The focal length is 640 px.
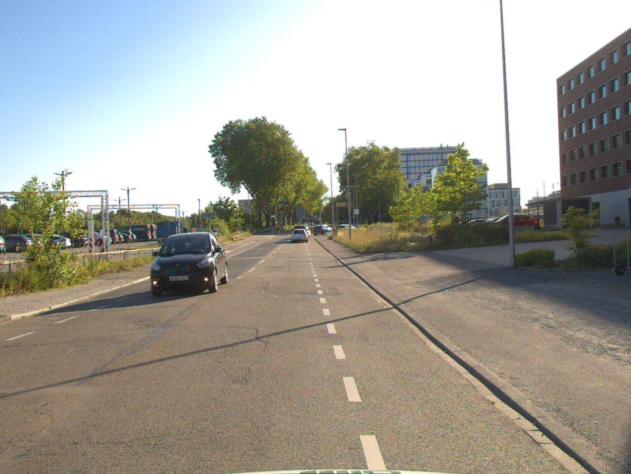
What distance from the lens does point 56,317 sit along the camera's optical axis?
12083 millimetres

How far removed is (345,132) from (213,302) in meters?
36.8

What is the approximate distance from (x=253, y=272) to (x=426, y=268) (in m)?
5.87

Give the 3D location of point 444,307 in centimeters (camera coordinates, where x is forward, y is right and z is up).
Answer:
(1171, 237, -123)

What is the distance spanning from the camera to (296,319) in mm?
10591

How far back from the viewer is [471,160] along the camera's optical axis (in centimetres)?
4237

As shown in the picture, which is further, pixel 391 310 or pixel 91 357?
pixel 391 310

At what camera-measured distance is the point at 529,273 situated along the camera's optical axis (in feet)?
55.6

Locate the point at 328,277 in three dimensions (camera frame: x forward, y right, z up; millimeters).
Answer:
(19674, 406, -1177)

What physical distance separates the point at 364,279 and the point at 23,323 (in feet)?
31.8

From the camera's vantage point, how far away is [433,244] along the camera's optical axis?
36627mm

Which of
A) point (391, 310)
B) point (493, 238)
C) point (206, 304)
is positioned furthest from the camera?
point (493, 238)

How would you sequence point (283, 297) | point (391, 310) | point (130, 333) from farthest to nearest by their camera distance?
point (283, 297) > point (391, 310) > point (130, 333)

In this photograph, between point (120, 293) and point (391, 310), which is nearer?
point (391, 310)

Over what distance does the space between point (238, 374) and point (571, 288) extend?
849 centimetres

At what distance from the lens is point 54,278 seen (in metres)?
20.5

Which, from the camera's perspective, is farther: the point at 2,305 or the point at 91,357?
the point at 2,305

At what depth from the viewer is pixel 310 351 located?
26.3 feet

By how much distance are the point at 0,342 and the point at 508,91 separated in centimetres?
1715

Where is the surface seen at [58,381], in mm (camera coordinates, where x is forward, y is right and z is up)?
(6419, -2583, -1381)

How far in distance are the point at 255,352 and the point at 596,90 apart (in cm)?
7942

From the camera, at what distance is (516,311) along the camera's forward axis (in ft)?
34.6

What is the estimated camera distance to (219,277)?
17.1 meters
